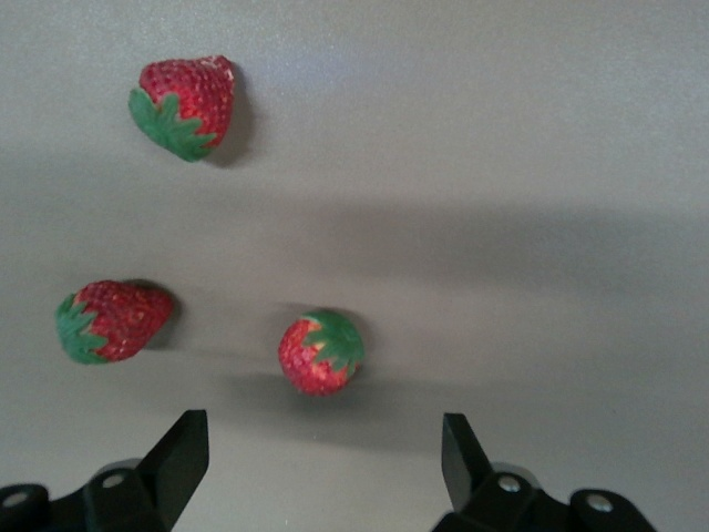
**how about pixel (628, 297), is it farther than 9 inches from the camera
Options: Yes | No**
No

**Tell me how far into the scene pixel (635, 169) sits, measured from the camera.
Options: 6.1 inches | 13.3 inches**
6.1 inches

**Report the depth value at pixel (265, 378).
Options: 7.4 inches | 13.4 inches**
7.4 inches

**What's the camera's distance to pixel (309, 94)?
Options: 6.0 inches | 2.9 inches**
6.0 inches

